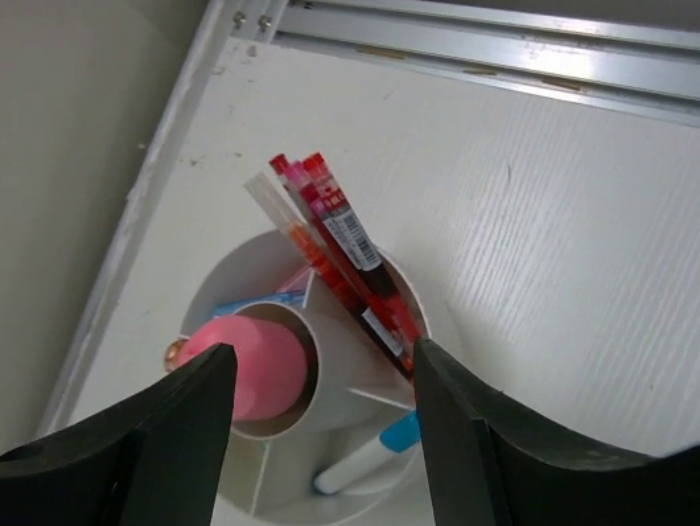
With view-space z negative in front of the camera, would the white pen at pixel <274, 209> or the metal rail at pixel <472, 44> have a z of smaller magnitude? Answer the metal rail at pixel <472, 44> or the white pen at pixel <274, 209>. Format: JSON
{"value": "the white pen"}

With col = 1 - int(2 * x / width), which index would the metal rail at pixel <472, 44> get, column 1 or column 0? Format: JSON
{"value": "column 0"}

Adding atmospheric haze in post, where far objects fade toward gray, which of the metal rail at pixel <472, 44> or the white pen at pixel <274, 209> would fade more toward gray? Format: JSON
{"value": "the metal rail"}

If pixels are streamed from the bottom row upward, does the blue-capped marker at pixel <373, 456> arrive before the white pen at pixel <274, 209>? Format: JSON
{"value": "yes"}

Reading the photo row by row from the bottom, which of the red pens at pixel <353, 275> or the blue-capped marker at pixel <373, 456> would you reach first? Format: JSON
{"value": "the blue-capped marker"}

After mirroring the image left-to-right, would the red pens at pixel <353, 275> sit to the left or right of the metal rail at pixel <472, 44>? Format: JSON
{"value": "right"}

